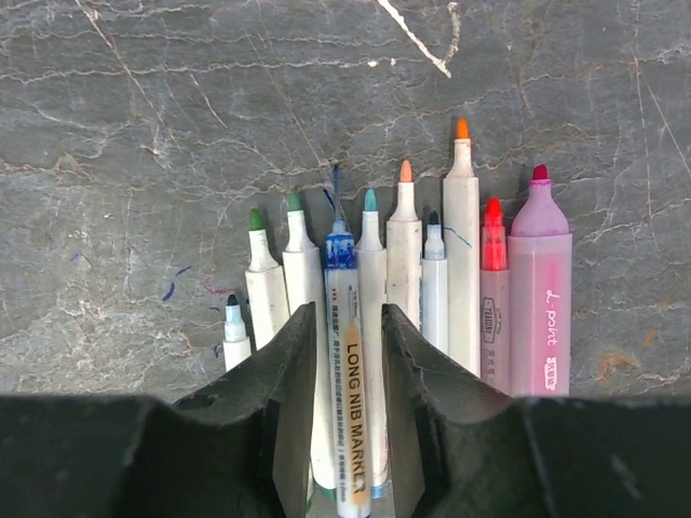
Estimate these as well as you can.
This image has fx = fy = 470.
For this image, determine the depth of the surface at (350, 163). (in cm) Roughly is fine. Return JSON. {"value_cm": 16}
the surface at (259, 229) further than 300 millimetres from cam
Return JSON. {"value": false}
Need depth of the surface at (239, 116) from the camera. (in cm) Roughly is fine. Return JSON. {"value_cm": 16}
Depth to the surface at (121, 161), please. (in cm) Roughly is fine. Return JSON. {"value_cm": 15}
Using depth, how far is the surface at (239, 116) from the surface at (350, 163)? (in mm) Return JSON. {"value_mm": 40}
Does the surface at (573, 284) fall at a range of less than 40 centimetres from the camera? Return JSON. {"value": true}
